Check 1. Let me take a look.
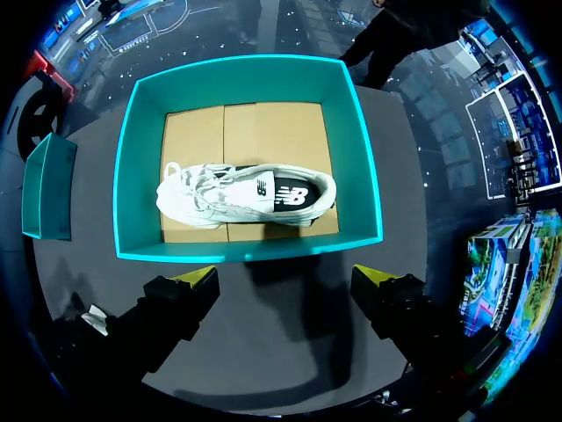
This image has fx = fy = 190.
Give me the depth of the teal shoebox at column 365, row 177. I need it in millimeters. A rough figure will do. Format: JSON {"value_mm": 242}
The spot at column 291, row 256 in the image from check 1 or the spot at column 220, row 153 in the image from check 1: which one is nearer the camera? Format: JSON {"value": "spot at column 291, row 256 in the image from check 1"}
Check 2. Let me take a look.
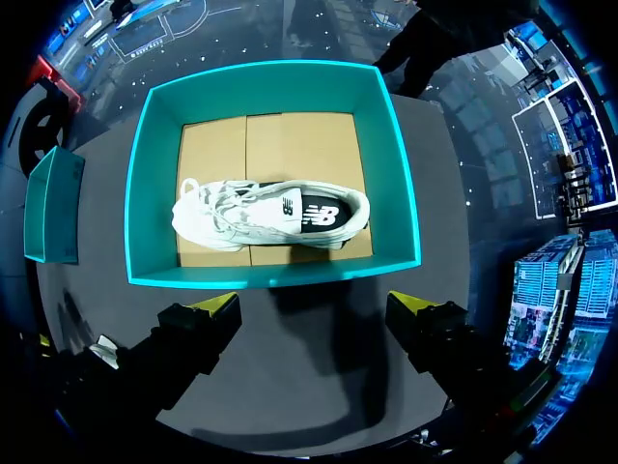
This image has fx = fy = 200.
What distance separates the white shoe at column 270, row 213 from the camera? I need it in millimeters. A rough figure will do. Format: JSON {"value_mm": 240}
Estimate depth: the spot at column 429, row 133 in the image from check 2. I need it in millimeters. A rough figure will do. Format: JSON {"value_mm": 408}
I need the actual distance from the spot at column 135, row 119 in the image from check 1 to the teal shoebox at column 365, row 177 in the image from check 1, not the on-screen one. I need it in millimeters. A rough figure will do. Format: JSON {"value_mm": 387}
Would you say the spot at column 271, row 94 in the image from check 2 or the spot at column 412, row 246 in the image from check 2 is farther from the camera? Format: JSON {"value": "spot at column 271, row 94 in the image from check 2"}
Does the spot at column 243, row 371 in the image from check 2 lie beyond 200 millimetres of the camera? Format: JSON {"value": true}
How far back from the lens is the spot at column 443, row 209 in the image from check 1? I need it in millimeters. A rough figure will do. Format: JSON {"value_mm": 1238}
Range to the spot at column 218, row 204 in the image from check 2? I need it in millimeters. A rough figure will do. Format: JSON {"value_mm": 244}
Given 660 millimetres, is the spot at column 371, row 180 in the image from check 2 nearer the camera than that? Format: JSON {"value": true}
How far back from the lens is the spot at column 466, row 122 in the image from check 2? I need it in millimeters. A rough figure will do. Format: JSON {"value_mm": 1302}
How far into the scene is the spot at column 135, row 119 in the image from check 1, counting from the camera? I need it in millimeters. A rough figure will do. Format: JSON {"value_mm": 220}
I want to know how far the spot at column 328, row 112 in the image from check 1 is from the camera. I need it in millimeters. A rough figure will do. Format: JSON {"value_mm": 339}
